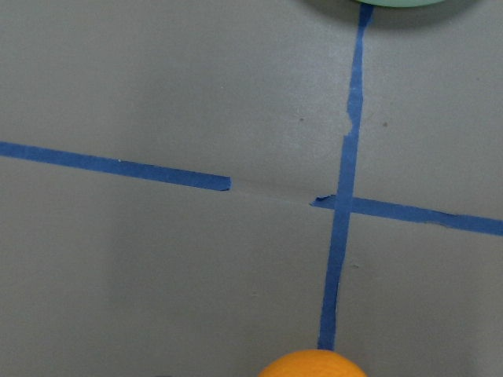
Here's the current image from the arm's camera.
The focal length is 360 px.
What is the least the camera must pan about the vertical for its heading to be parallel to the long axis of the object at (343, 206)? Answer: 15°
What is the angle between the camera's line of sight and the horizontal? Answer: 77°
